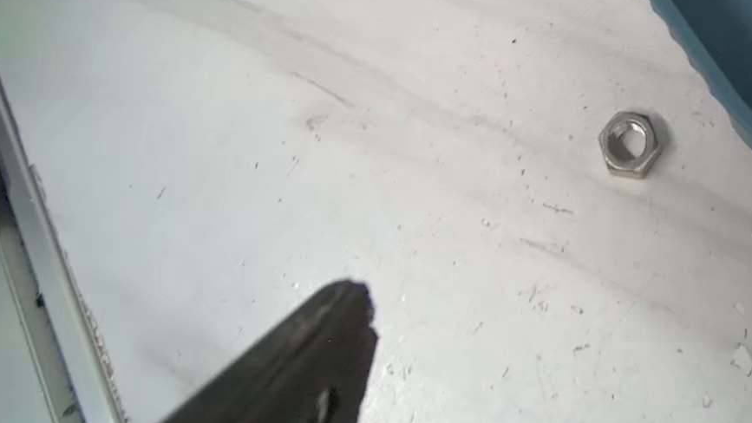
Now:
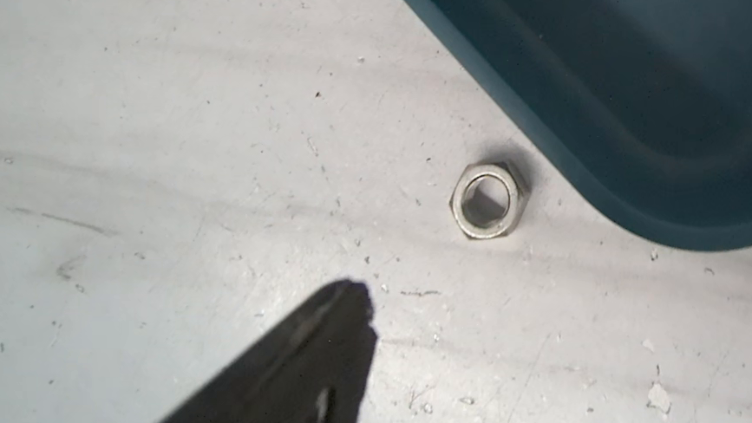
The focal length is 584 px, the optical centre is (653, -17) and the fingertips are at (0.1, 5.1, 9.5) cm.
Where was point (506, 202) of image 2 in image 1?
[642, 152]
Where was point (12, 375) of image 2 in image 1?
[257, 188]
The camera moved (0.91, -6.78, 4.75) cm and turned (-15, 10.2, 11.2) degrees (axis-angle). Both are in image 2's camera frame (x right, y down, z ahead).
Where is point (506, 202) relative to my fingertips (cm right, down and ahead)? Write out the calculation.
Same point in image 1: (642, 152)
Lens distortion: small
Without the rotation = (642, 152) rotated by (15, -10.2, -11.2) degrees = (557, 5)
Disparity in y = 5 - 202 = -197 px
Pixels from centre = 5 - (-17) = 22 px
Depth = (focal length * move down - pixels from centre * move ahead) / disparity = (584 * (-6.78) - 22 * 4.75) / (-197) = (-3959.52 - 104.5) / (-197) = -4064.02 / (-197) = 20.6 cm
Right of the camera: about -5.2 cm
Down from the camera: about 7.2 cm
Offset = (right, down, depth) - fingertips = (-5.2, 7.2, 20.6) - (0.1, 5.1, 9.5) = (-5.3, 2.1, 11.1) cm
Between the fingers? no
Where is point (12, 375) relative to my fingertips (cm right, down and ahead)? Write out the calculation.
Same point in image 1: (257, 188)
Lens distortion: small
Without the rotation = (257, 188) rotated by (15, -10.2, -11.2) degrees = (162, 131)
Disparity in y = 131 - 375 = -244 px
Pixels from centre = 131 - (-17) = 148 px
Depth = (focal length * move down - pixels from centre * move ahead) / disparity = (584 * (-6.78) - 148 * 4.75) / (-244) = (-3959.52 - 703) / (-244) = -4662.52 / (-244) = 19.1 cm
Right of the camera: about -21.1 cm
Down from the camera: about 12.1 cm
Offset = (right, down, depth) - fingertips = (-21.1, 12.1, 19.1) - (0.1, 5.1, 9.5) = (-21.2, 7.0, 9.6) cm
Between the fingers? no
